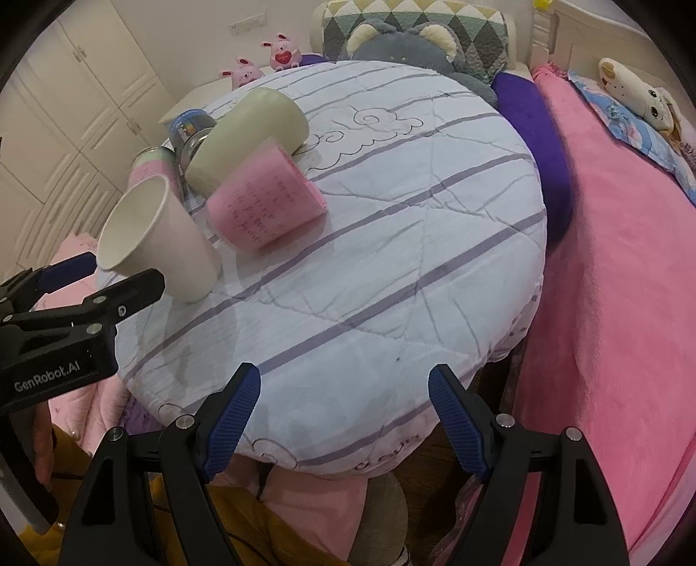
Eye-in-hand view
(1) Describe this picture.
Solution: Black gripper jaws reach over a round surface covered in striped white cloth, with paper cups and cans on it, in a bedroom with pink bedding and plush toys.
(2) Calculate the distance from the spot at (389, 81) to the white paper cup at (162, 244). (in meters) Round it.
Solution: 0.33 m
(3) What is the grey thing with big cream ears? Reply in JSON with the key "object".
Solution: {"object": "plush toy"}
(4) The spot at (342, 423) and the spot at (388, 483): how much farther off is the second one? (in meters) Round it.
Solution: 0.20 m
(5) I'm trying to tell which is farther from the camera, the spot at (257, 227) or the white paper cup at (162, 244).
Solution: the spot at (257, 227)
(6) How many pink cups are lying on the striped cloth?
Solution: There is one pink cup lying on the cloth.
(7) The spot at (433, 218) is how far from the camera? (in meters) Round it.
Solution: 0.17 m
